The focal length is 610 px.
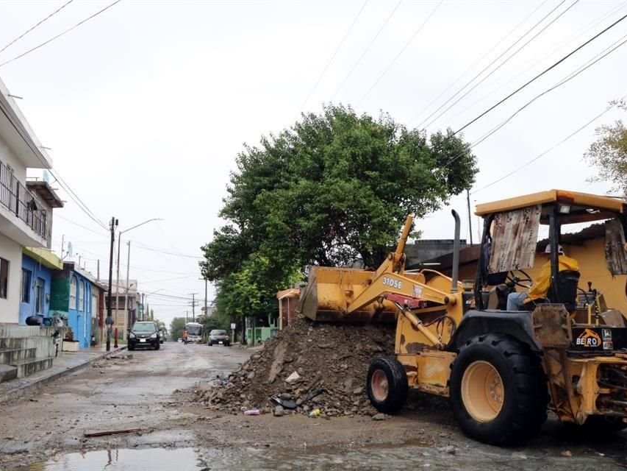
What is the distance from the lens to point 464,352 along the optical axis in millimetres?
7769

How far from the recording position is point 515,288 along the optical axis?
26.0 ft

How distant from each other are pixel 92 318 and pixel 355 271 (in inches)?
1530

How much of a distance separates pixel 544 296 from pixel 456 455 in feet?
6.96

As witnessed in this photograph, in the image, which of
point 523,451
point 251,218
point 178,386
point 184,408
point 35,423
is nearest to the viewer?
point 523,451

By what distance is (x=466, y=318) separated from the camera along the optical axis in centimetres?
815

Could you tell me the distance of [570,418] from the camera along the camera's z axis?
6907 millimetres

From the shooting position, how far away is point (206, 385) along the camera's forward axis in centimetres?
1365

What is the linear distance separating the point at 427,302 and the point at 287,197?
10.2 metres

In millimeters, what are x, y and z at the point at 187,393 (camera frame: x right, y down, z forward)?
(-2777, 3463, 13248)

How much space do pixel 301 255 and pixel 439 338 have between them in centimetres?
1128

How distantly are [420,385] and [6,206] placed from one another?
14387mm

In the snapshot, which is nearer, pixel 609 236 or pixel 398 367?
pixel 609 236

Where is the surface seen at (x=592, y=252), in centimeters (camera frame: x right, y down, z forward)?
(627, 39, 1373)

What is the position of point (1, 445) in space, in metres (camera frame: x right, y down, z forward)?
(-3.94, 2.65, 7.55)

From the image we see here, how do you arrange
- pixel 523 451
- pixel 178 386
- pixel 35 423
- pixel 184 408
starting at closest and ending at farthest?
1. pixel 523 451
2. pixel 35 423
3. pixel 184 408
4. pixel 178 386

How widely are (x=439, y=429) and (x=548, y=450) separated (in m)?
1.64

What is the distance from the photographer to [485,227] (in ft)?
26.8

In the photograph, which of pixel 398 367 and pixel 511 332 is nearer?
pixel 511 332

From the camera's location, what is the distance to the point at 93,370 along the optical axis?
2112 cm

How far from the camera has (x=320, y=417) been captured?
31.1ft

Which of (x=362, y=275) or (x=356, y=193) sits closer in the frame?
(x=362, y=275)

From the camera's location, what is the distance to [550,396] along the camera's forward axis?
7.06 metres
